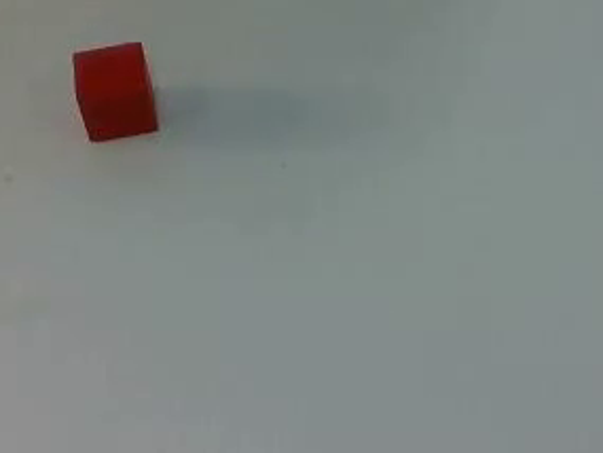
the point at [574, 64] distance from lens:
0.569 m
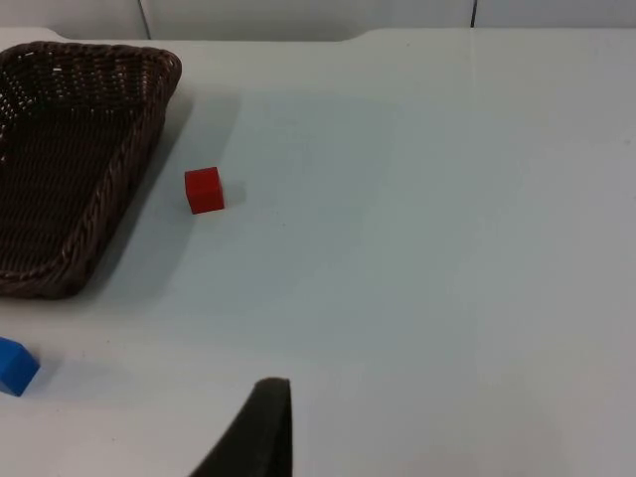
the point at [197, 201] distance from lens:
0.540 m
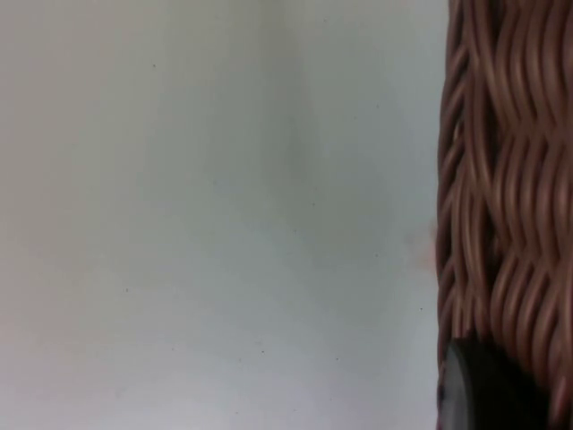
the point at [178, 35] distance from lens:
0.337 m
